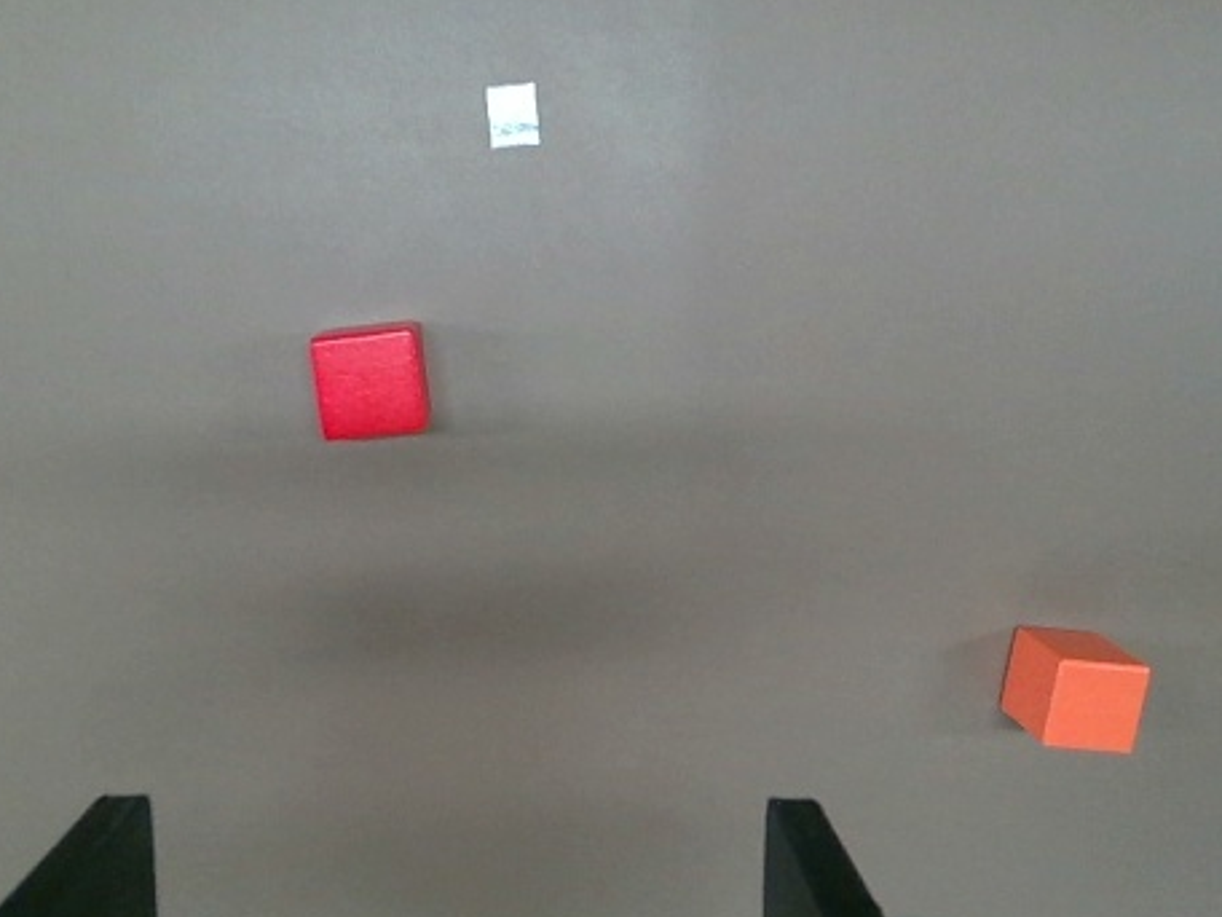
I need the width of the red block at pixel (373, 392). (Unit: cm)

About 5.0 centimetres.

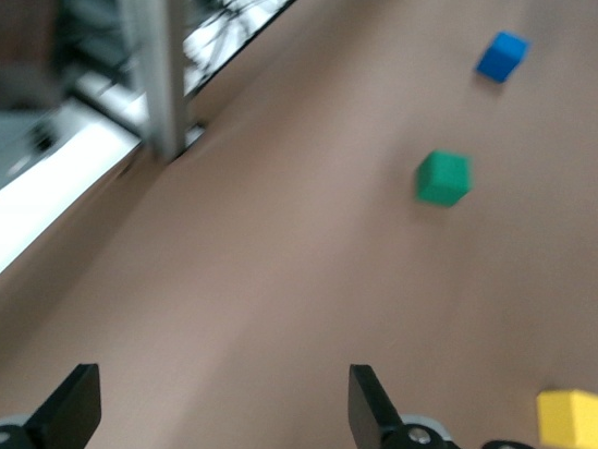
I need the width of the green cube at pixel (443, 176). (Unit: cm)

About 7.0 centimetres.

